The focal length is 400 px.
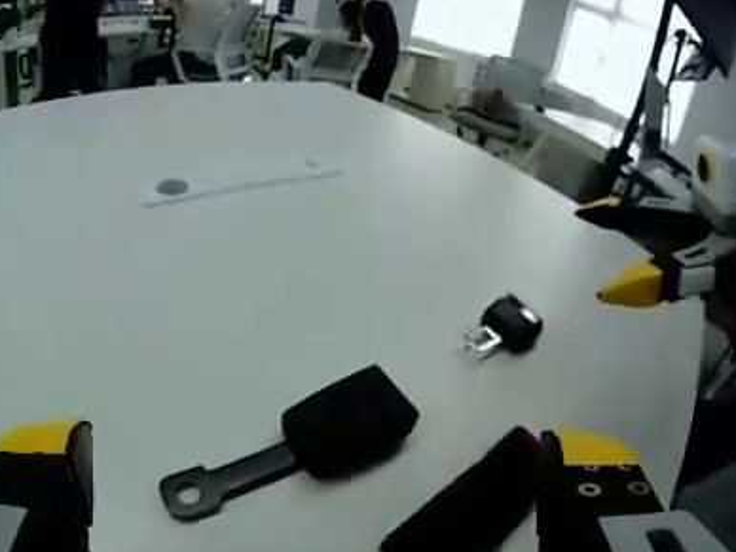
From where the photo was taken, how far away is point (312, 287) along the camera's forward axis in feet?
1.176

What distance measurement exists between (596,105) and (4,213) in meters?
4.625

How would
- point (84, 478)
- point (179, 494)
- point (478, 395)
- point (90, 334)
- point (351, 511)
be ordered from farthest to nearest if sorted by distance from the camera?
1. point (478, 395)
2. point (90, 334)
3. point (351, 511)
4. point (179, 494)
5. point (84, 478)

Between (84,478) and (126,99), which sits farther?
(126,99)

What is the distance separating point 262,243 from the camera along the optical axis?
39.5 centimetres

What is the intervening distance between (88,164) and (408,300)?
0.469 m

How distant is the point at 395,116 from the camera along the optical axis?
995 mm

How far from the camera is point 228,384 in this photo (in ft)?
0.833

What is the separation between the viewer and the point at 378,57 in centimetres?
317.8

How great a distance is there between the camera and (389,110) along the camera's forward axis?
41.32 inches

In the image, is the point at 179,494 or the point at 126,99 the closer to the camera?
the point at 179,494

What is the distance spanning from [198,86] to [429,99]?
12.091ft

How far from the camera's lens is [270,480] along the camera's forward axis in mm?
207

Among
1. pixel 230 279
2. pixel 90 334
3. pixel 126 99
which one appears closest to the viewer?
pixel 90 334

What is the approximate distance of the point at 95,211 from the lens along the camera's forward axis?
365 mm

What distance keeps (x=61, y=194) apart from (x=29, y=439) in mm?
436

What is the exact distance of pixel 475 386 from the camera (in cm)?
30.8

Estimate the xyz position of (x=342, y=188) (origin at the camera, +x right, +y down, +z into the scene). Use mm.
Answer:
(-34, -120, 543)

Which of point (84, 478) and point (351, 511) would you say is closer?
point (84, 478)

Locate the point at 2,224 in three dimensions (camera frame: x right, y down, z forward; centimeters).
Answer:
(-39.1, -4.7, 29.7)

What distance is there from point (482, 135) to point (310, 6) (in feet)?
13.762

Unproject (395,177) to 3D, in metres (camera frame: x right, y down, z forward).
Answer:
(0.046, -0.156, 0.628)

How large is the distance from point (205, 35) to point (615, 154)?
2.806 m
